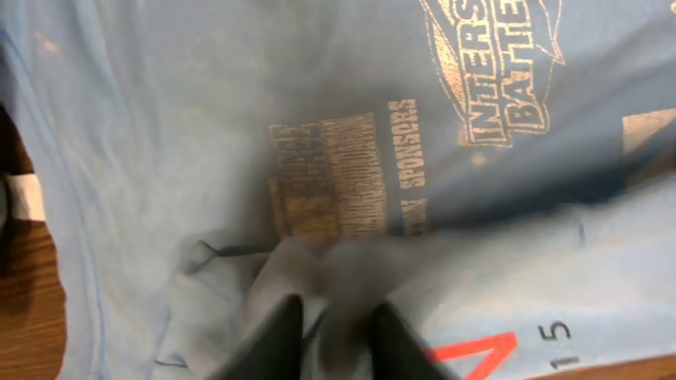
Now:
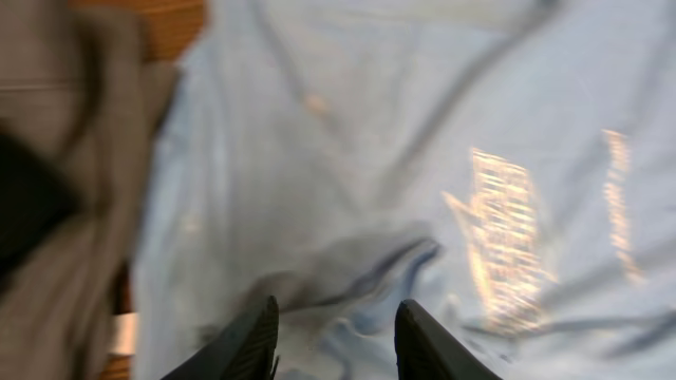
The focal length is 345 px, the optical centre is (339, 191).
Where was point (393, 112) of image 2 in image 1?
out of view
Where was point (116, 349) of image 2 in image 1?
[28, 214]
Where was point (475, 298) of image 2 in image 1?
[447, 105]
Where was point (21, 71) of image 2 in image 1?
out of view
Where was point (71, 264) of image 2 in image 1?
out of view
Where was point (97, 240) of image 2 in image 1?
out of view
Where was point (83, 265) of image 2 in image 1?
out of view
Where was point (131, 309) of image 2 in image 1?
[31, 169]
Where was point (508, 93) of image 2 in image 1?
out of view
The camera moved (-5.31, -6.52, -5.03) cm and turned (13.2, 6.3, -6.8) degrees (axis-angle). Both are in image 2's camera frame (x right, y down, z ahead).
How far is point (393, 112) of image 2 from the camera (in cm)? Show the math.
In image 1: out of view, so can't triangulate
Depth by eye ≈ 21.6 cm
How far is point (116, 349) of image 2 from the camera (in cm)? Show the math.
In image 1: (28, 214)
Lens distortion: small
Corrected for the turn = (28, 214) rotated by (-13.2, -6.3, 6.8) degrees = (-67, 258)
Parallax in x = -67 - 116 = -183 px
Pixels from centre = -67 - 339 = -406 px
Depth = (focal length × move right - pixels from centre × move ahead) / parallax = (345 × (-5.31) - (-406) × (-5.03)) / (-183) = (-1831.95 - 2042.18) / (-183) = -3874.13 / (-183) = 21.2 cm
